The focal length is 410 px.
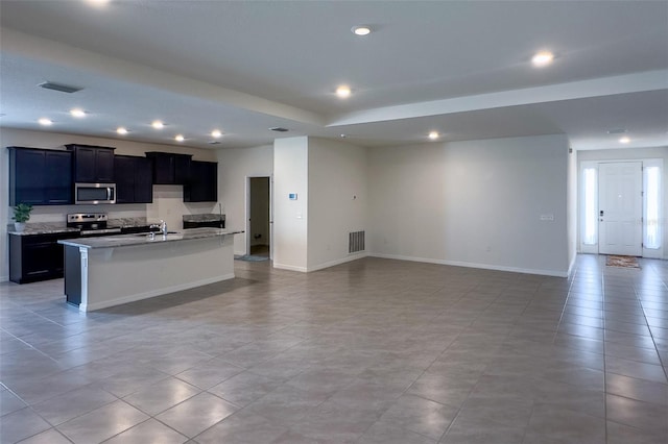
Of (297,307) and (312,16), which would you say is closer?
(312,16)

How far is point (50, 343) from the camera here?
4066 millimetres

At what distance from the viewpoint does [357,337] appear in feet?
14.1

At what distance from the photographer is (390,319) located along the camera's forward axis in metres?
4.92

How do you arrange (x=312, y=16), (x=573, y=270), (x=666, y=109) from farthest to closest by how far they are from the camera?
(x=573, y=270), (x=666, y=109), (x=312, y=16)

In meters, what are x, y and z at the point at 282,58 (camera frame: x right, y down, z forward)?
(-0.51, -1.61, 4.00)

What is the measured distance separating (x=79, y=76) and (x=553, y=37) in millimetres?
4394

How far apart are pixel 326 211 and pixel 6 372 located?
584 cm

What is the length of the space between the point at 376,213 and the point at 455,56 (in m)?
6.07

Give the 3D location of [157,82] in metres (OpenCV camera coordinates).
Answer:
(-1.92, -1.51, 4.41)

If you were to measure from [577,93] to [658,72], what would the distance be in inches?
29.3

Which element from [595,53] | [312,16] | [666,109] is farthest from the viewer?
[666,109]

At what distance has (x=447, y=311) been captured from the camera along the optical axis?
526 centimetres

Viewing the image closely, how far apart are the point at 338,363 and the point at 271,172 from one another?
21.3ft

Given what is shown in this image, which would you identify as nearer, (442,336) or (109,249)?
(442,336)

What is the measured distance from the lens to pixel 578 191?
10.5m

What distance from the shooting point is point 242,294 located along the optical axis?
6121mm

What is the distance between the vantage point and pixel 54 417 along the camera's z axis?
2.71 m

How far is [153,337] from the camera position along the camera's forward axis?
4.27 m

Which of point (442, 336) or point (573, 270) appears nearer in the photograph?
point (442, 336)

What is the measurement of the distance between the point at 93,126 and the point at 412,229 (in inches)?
261

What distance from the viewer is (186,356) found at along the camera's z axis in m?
3.74

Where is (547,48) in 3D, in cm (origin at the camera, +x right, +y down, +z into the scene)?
(195, -159, 371)
